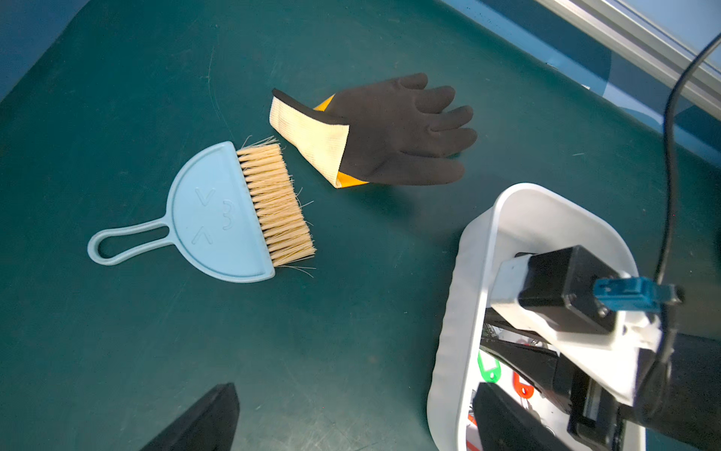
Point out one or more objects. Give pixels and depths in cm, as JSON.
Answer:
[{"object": "black glove", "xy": [397, 132], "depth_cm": 25.2}, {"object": "light-blue hand brush", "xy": [226, 218], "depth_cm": 21.0}, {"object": "box", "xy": [452, 312], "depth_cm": 22.1}]

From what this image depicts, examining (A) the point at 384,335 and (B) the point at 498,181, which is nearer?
(A) the point at 384,335

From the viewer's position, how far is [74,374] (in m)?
0.170

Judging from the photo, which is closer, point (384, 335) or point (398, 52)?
point (384, 335)

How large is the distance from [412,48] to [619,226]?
0.341 metres

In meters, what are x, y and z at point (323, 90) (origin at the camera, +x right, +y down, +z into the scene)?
(-0.035, -0.147, 0.266)

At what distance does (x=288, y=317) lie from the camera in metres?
0.209

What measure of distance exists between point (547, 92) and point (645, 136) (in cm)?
18.3

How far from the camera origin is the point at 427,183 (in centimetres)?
22.7

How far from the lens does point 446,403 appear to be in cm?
18.1

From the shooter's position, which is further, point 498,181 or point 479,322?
point 498,181

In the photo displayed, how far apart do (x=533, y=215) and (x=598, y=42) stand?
0.306 meters

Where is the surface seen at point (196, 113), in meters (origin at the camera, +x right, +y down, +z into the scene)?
(-0.145, -0.107, 0.228)

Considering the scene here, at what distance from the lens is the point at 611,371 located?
5.16 inches

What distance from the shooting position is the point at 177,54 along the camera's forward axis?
237mm

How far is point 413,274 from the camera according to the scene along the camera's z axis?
0.799 feet

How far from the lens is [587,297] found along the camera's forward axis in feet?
0.357

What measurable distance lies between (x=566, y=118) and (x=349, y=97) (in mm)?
316
